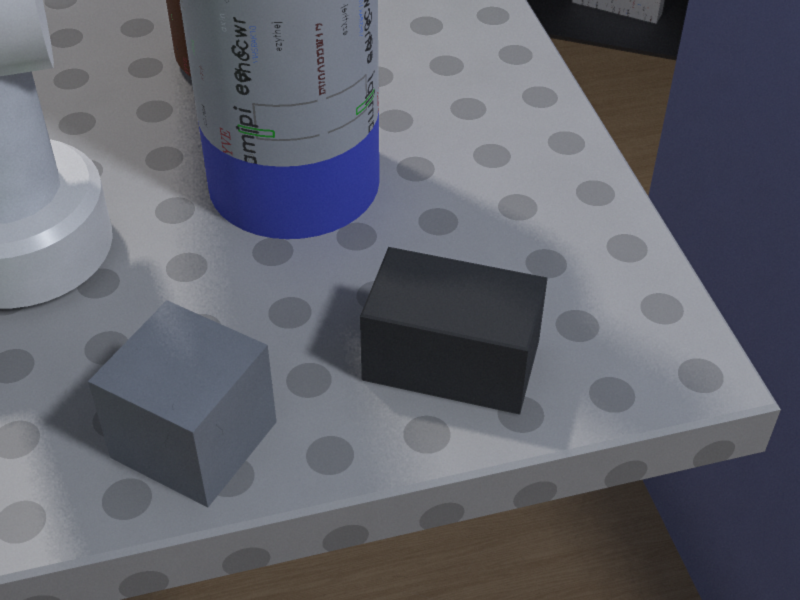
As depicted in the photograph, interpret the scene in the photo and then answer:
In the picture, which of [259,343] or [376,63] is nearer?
[259,343]

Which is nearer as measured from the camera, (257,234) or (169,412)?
(169,412)

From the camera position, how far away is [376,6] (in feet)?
1.50

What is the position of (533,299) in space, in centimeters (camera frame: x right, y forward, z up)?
(4.8, 42.7, 0.0)

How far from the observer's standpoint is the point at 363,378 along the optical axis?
446 millimetres

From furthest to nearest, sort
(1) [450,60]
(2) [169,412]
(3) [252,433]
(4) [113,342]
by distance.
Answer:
1. (1) [450,60]
2. (4) [113,342]
3. (3) [252,433]
4. (2) [169,412]

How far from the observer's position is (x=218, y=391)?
390mm

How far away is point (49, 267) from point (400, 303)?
0.464 ft

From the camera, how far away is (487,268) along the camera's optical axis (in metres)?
0.44

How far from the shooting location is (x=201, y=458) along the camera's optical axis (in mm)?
391

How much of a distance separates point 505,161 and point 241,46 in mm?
151

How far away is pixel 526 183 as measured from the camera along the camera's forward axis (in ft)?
1.73

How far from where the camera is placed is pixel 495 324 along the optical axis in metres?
0.42

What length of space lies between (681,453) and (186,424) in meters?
0.19

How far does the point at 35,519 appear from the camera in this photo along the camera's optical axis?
406 millimetres

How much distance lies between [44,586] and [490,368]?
0.556 ft

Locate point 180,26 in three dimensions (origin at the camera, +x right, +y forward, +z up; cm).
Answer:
(-10.2, 55.2, 12.7)

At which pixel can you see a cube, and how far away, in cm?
(185, 401), 38.7 cm
